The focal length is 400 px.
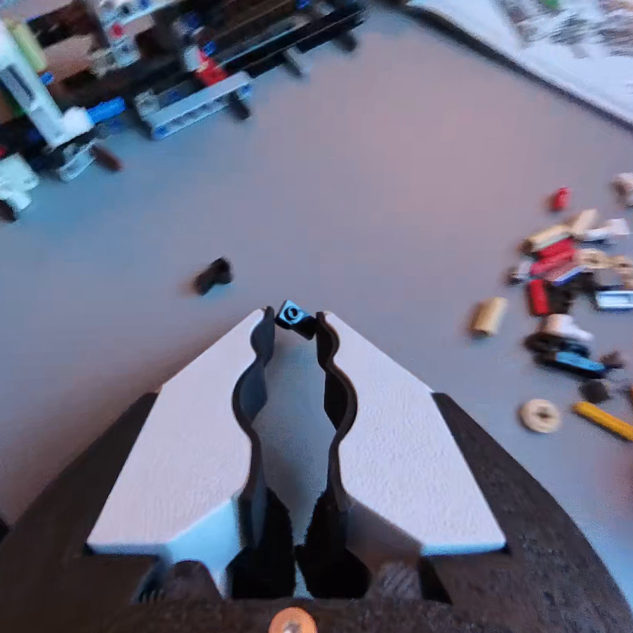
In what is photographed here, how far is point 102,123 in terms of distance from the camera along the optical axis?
0.193m

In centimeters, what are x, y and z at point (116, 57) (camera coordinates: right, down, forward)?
(-8.3, -10.3, 17.3)

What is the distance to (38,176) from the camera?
190mm

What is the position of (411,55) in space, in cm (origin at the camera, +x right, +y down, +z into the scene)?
(4.9, -13.5, 23.3)

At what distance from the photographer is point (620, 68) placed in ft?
0.759

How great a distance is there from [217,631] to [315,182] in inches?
7.12

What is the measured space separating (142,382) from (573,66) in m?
0.264

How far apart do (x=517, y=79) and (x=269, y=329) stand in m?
0.200

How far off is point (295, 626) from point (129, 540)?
3.0 centimetres

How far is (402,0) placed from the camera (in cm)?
24.2

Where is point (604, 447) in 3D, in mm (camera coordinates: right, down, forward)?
(108, 51, 153)

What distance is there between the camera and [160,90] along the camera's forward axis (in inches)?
7.93

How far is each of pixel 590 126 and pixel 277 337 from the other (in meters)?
0.190

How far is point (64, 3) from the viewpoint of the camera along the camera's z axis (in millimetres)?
237

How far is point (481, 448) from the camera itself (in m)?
0.079

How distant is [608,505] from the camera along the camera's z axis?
0.472 ft

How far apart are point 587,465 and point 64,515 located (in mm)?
169

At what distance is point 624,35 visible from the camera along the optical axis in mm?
241
